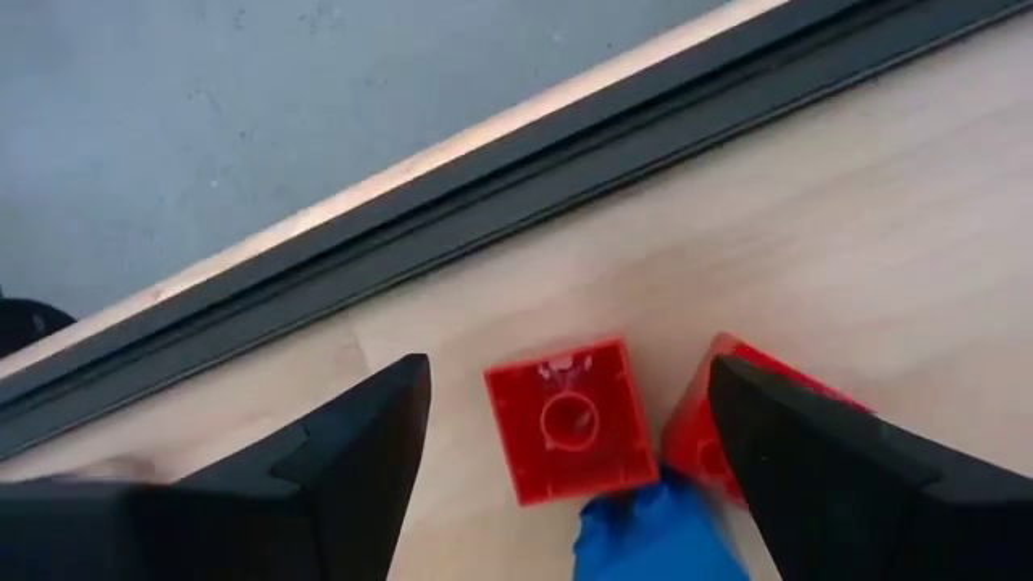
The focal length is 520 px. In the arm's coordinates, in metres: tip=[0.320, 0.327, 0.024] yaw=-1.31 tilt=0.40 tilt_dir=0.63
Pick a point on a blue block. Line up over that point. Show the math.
Blue block: pixel (646, 533)
Spot straight below the gripper: (570, 383)
Gap right in the image: about 0.016 m
Gap up in the image: about -0.030 m
Image right, in the arm's axes = (cos(yaw), sin(yaw)) = (cos(-1.31), sin(-1.31)) = (0.258, -0.966)
Image up, in the arm's axes = (-sin(yaw), cos(yaw)) = (0.966, 0.258)
Move = gap right * image right + gap up * image up = 0.016 * (0.258, -0.966) + (-0.030) * (0.966, 0.258) = (-0.025, -0.023) m
New position = tip + move = (0.320, 0.327) + (-0.025, -0.023) = (0.295, 0.304) m
Distance to move = sqrt((-0.025)^2 + (-0.023)^2) = 0.034 m
Already lined up (within 0.02 m)? 0.034 >= 0.02, so no
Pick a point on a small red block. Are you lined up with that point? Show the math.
Small red block: pixel (565, 423)
Spot straight below the gripper: (570, 383)
Gap right in the image: about -0.002 m
Gap up in the image: about -0.010 m
Image right, in the arm's axes = (cos(yaw), sin(yaw)) = (cos(-1.31), sin(-1.31)) = (0.258, -0.966)
Image up, in the arm's axes = (-sin(yaw), cos(yaw)) = (0.966, 0.258)
Move = gap right * image right + gap up * image up = -0.002 * (0.258, -0.966) + (-0.010) * (0.966, 0.258) = (-0.010, -0.001) m
New position = tip + move = (0.320, 0.327) + (-0.010, -0.001) = (0.310, 0.326) m
Distance to move = sqrt((-0.010)^2 + (-0.001)^2) = 0.010 m
Lined up (within 0.02 m)? 0.010 < 0.02, so yes
